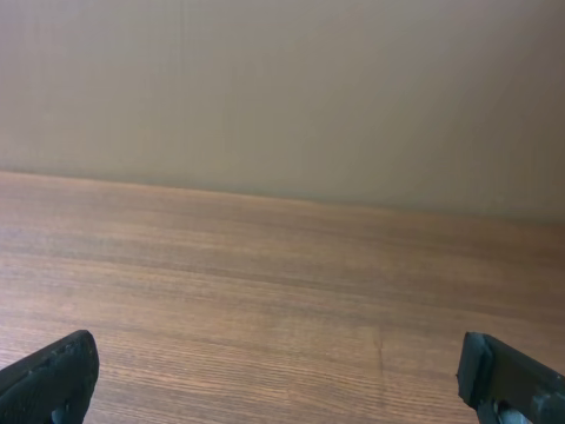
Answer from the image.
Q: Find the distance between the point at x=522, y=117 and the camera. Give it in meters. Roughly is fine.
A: The camera is 0.56 m from the point at x=522, y=117.
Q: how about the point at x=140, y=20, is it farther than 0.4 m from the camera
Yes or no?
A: yes
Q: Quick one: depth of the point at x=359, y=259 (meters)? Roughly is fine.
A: It's about 0.48 m away.
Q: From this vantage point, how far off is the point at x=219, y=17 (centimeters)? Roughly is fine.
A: Somewhere near 55 cm.
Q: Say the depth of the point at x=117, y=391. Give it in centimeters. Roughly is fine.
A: It's about 29 cm away.
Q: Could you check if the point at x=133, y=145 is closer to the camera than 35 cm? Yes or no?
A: no
